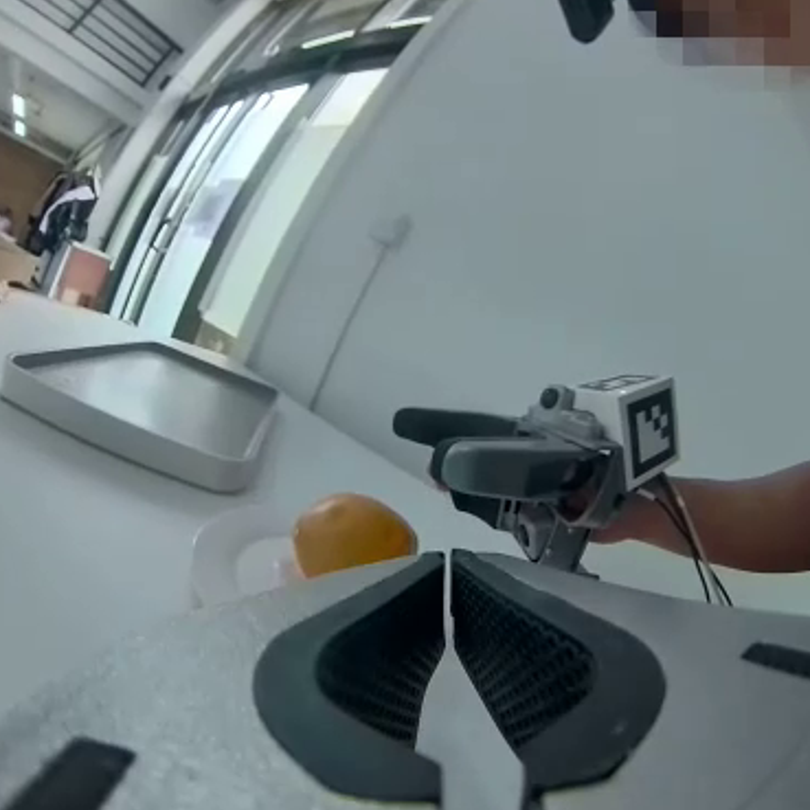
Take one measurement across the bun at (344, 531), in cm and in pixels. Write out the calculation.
Real size ≈ 7.7 cm
Edge pixels: (293, 542), (405, 518)
Size in the image = sqrt((405 - 293)^2 + (542 - 518)^2) = 115 px
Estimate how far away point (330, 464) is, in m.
0.46
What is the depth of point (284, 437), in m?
0.48
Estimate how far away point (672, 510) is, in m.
0.22
